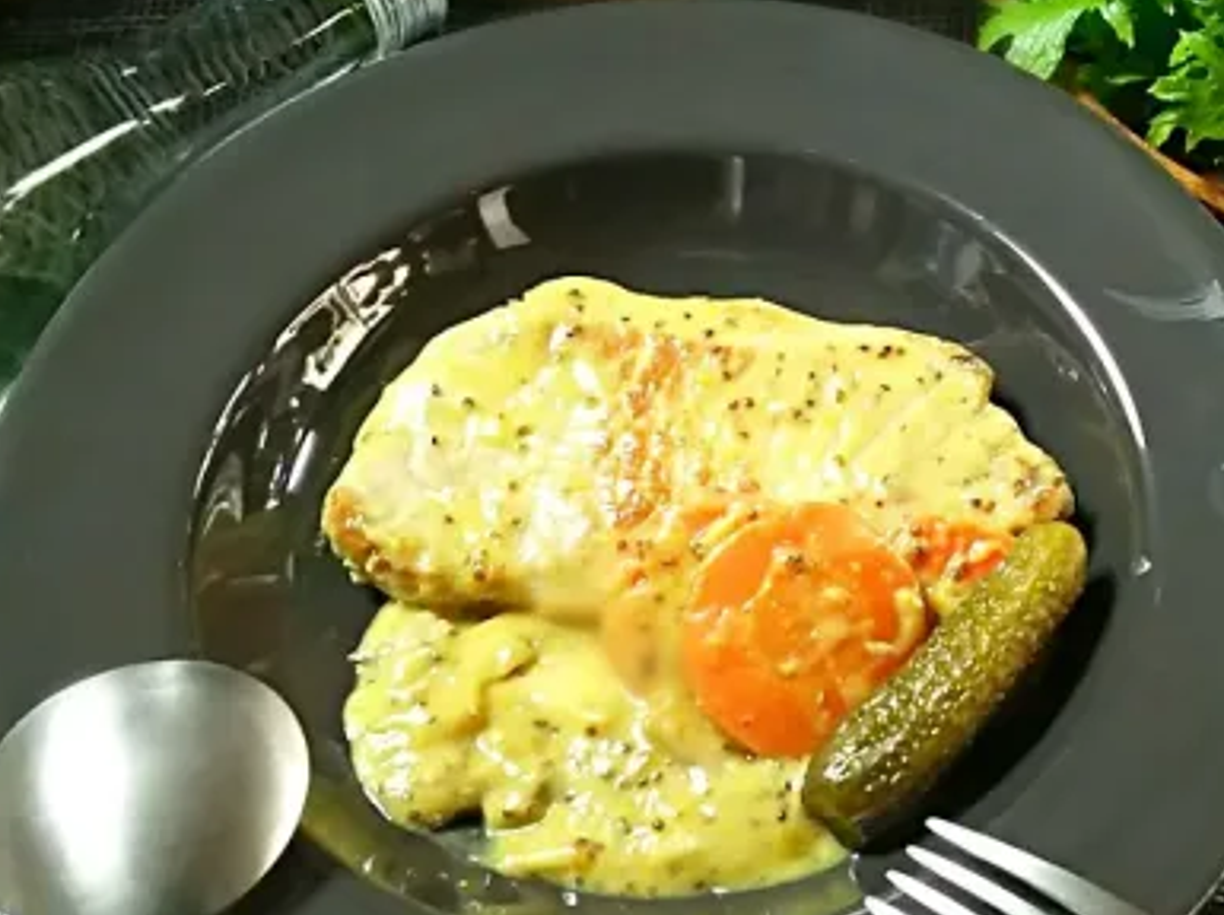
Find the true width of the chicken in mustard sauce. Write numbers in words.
twelve centimetres

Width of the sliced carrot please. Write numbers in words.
four centimetres

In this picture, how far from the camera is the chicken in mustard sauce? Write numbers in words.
forty-seven centimetres

